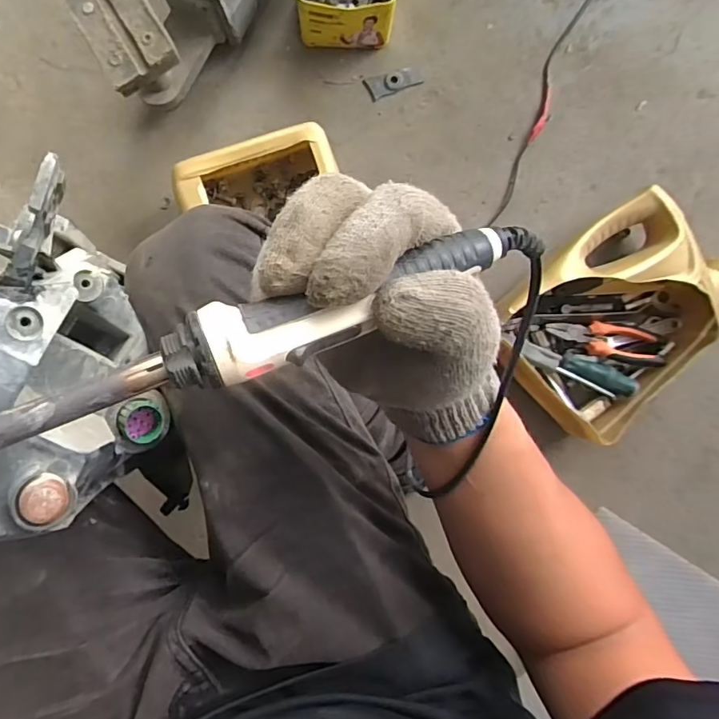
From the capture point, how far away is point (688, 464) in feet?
2.62

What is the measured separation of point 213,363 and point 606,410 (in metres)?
0.70

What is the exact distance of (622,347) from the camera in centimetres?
75.0

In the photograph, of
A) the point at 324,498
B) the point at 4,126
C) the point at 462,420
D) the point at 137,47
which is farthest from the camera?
the point at 4,126

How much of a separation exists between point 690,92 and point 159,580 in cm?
90.0

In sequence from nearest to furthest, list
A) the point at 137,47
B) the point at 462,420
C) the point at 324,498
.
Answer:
the point at 462,420, the point at 324,498, the point at 137,47

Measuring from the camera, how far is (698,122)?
0.76 meters

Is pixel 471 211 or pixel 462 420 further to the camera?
pixel 471 211

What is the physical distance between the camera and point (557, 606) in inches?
12.52

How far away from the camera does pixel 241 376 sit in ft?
0.59

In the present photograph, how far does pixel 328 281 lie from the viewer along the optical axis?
171mm

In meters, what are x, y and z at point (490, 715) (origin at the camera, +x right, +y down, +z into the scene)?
(0.085, 0.237, 0.373)

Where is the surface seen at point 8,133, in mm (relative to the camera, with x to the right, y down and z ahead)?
(-517, -333, 683)

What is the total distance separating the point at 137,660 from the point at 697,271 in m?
0.74

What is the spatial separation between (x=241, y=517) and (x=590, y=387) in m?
0.56

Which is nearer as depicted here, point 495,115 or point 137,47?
point 137,47

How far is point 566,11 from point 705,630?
889mm

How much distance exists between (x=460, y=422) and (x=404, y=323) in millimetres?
100

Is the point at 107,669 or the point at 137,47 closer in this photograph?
the point at 107,669

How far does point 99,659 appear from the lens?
31.7cm

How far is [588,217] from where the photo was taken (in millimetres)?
747

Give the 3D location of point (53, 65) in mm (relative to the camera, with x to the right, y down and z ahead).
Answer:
(-452, -432, 685)

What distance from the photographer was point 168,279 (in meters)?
0.31
